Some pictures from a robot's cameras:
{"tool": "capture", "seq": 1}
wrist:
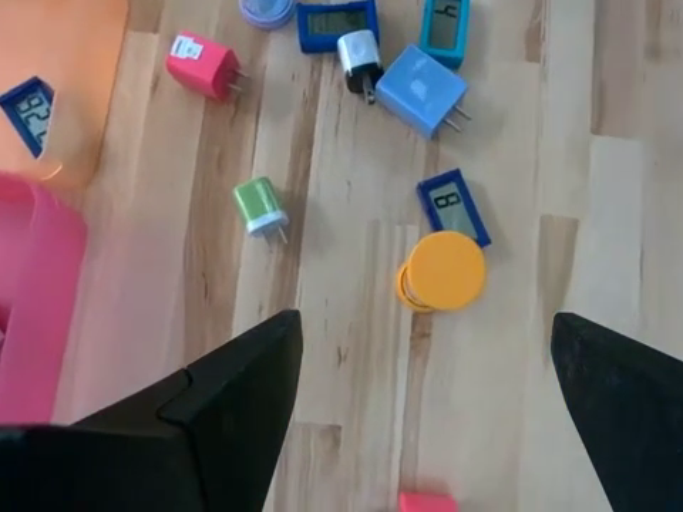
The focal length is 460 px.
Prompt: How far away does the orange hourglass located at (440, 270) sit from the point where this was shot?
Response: Roughly 24.9 cm.

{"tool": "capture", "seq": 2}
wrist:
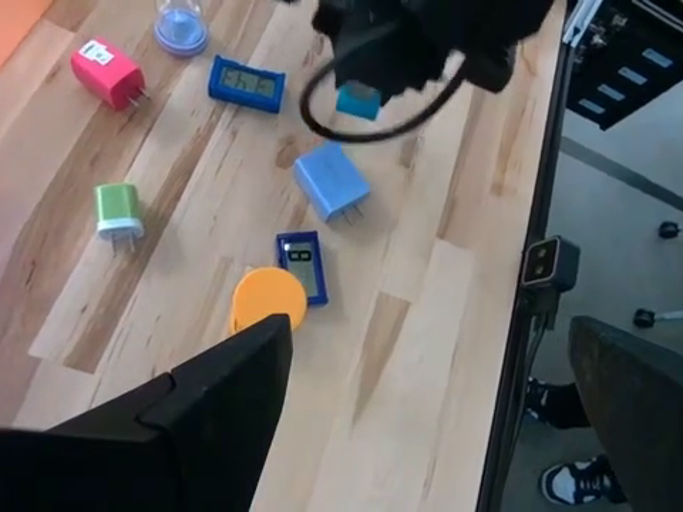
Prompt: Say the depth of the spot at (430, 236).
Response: Roughly 43.3 cm.

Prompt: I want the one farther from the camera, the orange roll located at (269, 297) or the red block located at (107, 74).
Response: The red block.

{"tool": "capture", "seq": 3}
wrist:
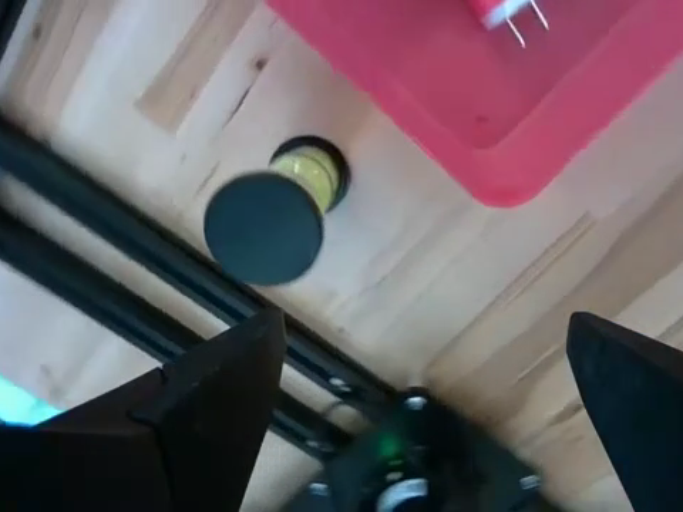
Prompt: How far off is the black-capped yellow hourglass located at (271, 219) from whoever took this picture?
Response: Roughly 17.6 cm.

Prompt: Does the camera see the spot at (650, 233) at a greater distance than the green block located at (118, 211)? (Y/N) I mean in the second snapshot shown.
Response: Y.

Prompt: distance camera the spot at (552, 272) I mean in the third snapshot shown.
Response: Roughly 27.4 cm.

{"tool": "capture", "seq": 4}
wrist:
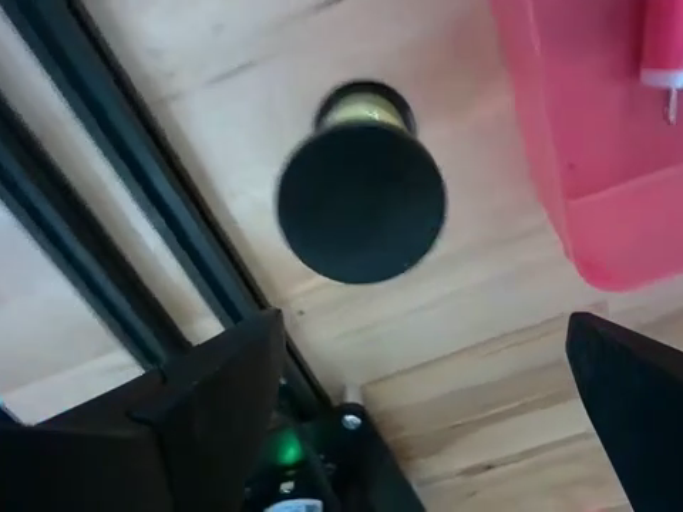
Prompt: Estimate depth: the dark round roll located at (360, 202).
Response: Roughly 12.2 cm.

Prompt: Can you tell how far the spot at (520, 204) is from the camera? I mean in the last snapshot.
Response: Roughly 22.2 cm.

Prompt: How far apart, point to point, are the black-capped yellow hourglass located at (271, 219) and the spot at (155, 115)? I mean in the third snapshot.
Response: Roughly 13.5 cm.

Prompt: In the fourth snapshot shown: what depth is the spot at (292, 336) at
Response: Roughly 26.7 cm.

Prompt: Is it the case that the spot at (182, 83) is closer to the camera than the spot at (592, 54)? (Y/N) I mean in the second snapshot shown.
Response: Y.

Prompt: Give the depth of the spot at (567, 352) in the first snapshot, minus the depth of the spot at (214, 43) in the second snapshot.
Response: -34.0 cm.

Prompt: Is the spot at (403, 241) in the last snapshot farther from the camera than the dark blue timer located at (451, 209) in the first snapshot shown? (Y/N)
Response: N.

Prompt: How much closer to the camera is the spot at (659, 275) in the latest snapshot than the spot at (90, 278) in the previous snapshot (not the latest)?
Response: 14.0 cm.

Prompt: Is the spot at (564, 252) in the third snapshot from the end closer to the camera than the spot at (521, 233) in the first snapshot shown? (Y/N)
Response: N.

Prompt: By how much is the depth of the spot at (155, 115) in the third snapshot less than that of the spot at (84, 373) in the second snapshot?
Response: 7.2 cm.

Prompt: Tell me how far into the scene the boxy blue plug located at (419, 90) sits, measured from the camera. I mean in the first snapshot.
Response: Roughly 33.8 cm.

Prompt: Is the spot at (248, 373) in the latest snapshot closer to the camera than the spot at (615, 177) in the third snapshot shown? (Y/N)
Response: Y.

